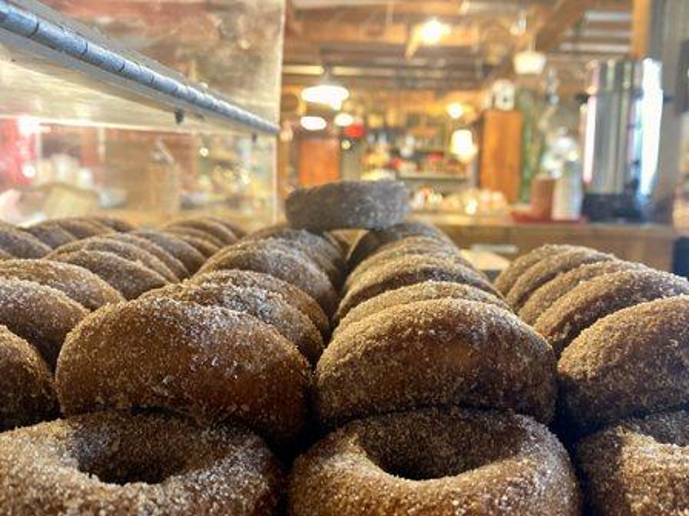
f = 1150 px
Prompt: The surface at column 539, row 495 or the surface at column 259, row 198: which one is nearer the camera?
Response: the surface at column 539, row 495

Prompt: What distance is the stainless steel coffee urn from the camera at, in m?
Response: ~4.25 meters

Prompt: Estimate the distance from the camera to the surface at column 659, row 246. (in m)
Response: ~3.98 meters

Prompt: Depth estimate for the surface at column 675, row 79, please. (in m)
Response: ~4.47 meters

